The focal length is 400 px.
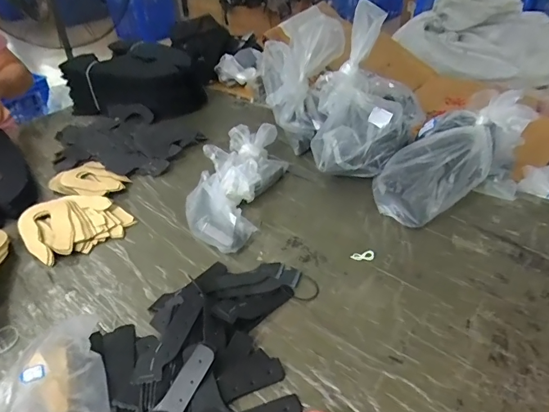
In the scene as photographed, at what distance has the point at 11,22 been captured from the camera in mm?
1997

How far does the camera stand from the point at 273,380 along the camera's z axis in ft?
1.505

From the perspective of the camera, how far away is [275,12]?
2537 mm

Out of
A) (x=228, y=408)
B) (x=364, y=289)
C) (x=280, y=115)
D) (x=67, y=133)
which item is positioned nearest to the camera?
(x=228, y=408)

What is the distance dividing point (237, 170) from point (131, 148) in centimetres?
28.8

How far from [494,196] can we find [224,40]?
2.917 ft

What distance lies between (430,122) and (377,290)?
1.162ft

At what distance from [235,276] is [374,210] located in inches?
10.53

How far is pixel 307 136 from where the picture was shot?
0.828 meters

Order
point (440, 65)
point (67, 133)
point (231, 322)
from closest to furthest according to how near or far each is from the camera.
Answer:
point (231, 322)
point (67, 133)
point (440, 65)

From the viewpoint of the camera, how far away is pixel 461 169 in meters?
0.630

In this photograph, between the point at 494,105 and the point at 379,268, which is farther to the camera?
the point at 494,105

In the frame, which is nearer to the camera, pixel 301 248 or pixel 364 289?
pixel 364 289

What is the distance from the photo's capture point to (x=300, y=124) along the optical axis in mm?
818

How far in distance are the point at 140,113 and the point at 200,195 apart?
0.411 meters

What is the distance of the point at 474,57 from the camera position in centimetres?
120.2

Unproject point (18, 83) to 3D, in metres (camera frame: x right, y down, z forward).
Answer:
(-0.648, -0.309, 1.014)

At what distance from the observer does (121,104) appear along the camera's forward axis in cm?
98.0

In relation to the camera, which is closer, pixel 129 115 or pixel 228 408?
pixel 228 408

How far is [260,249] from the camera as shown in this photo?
0.630 m

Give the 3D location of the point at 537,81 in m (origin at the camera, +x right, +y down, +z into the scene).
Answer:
(0.719, -0.341, 1.096)

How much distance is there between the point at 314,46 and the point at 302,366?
569 mm

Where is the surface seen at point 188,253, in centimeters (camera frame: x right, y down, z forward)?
(-13.6, 7.5, 63.6)
